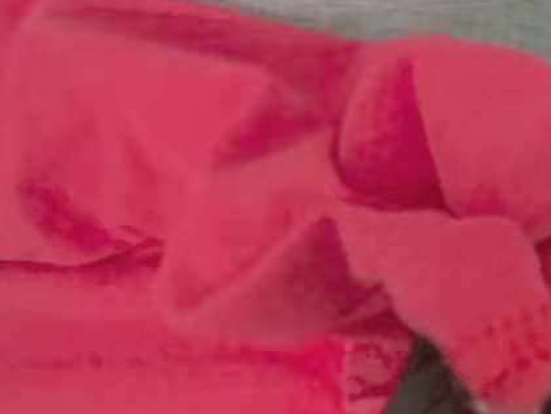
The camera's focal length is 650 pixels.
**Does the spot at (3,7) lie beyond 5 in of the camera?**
yep

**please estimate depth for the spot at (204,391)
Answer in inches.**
~7.1 in

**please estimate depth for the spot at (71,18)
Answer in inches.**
~7.0 in

